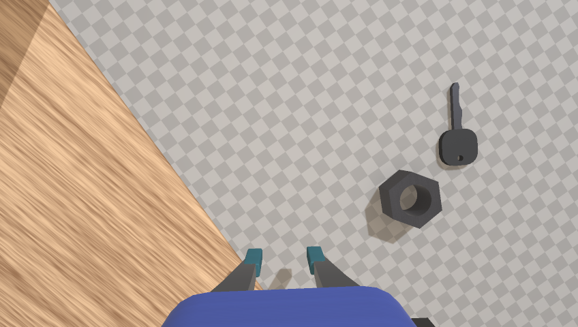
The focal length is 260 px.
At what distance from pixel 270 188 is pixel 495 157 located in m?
0.16

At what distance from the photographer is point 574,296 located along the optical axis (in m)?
0.19

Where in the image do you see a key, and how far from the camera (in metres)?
[457,136], 0.174 metres

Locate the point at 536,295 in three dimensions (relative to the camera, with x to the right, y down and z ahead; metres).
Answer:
(0.180, 0.096, 0.186)

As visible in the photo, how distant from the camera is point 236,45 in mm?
169

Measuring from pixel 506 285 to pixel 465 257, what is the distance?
0.04m

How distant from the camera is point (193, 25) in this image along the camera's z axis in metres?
0.17

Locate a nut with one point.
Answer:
[422, 204]

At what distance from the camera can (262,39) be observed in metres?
0.17

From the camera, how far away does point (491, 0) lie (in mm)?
173

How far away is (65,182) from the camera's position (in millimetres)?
172

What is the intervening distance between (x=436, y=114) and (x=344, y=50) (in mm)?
77

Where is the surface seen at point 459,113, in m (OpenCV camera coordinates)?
(0.115, -0.034, 0.174)

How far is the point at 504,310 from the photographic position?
0.611ft

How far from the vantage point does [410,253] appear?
0.18m

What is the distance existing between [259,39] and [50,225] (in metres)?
0.19
